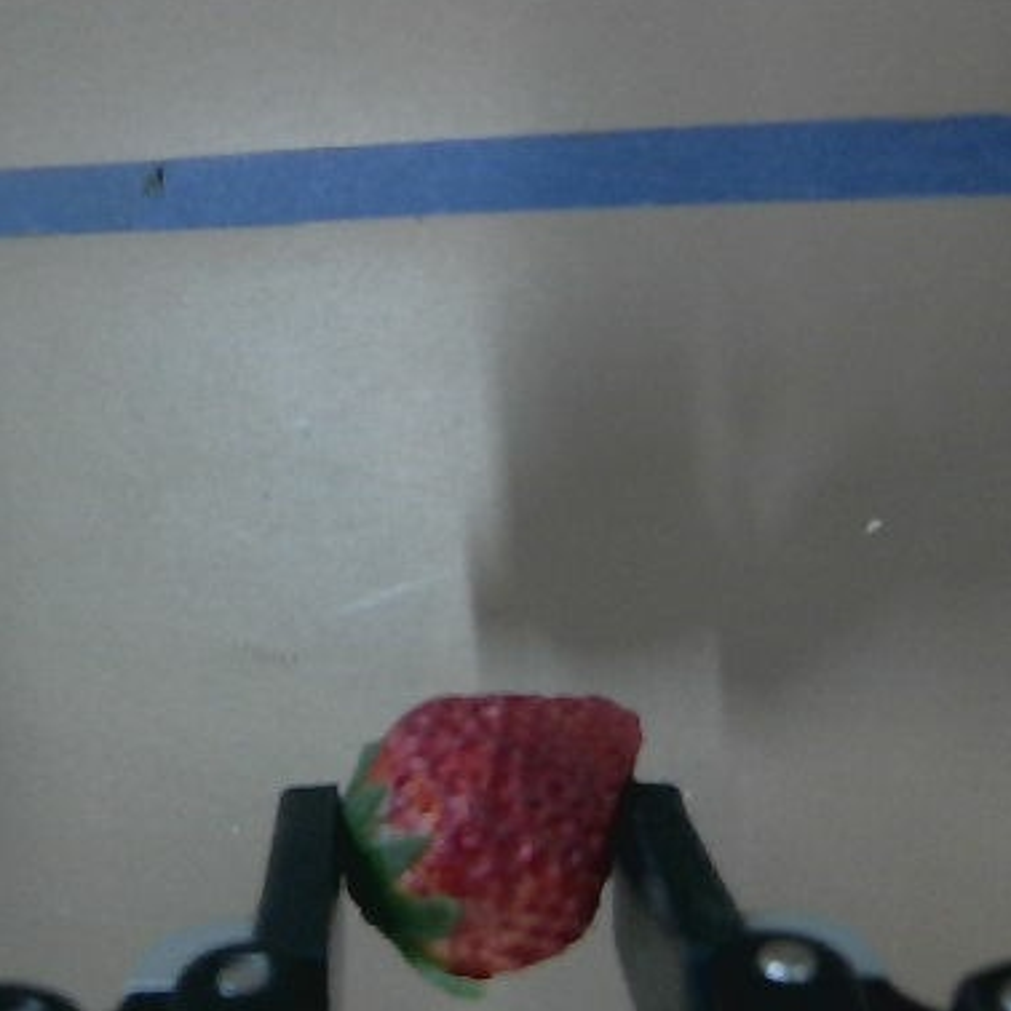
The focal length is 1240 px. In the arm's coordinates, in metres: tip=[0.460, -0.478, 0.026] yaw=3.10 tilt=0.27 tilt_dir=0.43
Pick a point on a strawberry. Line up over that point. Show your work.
Strawberry: at (482, 806)
Where the gripper would land: (477, 863)
Error right in the image ≈ 0.003 m
Error up in the image ≈ 0.017 m
Image right, in the arm's axes = (cos(yaw), sin(yaw)) = (cos(3.10), sin(3.10)) = (-0.999, 0.042)
Image up, in the arm's axes = (-sin(yaw), cos(yaw)) = (-0.042, -0.999)
Move = error right · image right + error up · image up = 0.003 · (-0.999, 0.042) + 0.017 · (-0.042, -0.999) = (-0.004, -0.017) m
Goal = tip + move = (0.460, -0.478) + (-0.004, -0.017) = (0.456, -0.495) m
Distance to move = √((-0.004)² + (-0.017)²) = 0.017 m
Lined up before the move (within 0.02 m)? 0.017 < 0.02, so yes
